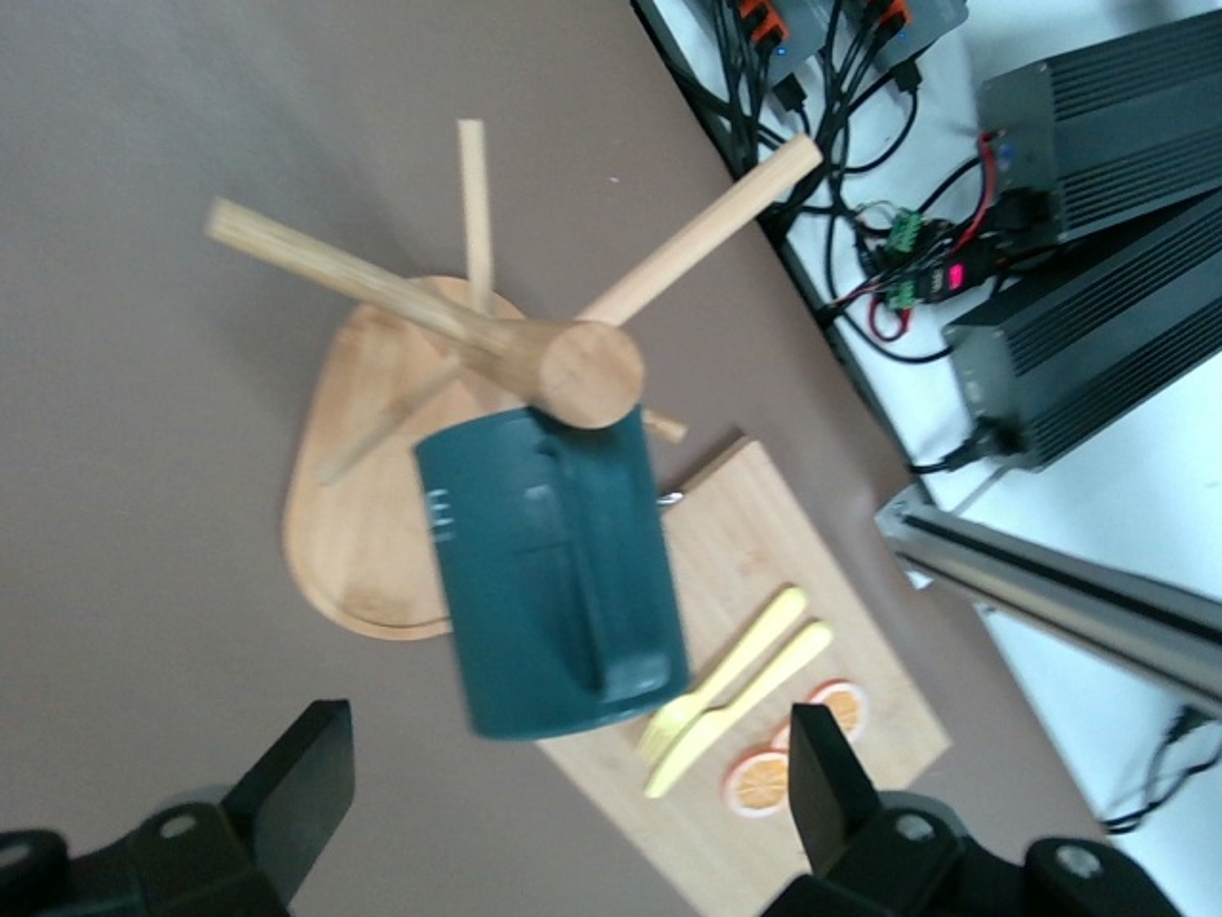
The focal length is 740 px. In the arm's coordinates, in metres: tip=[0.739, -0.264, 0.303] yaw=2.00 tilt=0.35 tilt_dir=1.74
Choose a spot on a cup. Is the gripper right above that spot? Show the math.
Cup: at (554, 583)
Spot straight below the gripper: (521, 656)
Error right in the image ~ 0.009 m
Error up in the image ~ 0.022 m
Image right, in the arm's axes = (cos(yaw), sin(yaw)) = (cos(2.00), sin(2.00)) = (-0.416, 0.909)
Image up, in the arm's axes = (-sin(yaw), cos(yaw)) = (-0.909, -0.416)
Move = error right * image right + error up * image up = 0.009 * (-0.416, 0.909) + 0.022 * (-0.909, -0.416) = (-0.024, -0.001) m
New position = tip + move = (0.739, -0.264) + (-0.024, -0.001) = (0.715, -0.265) m
Distance to move = sqrt((-0.024)**2 + (-0.001)**2) = 0.024 m
Lined up (within 0.02 m)? 0.024 >= 0.02, so no
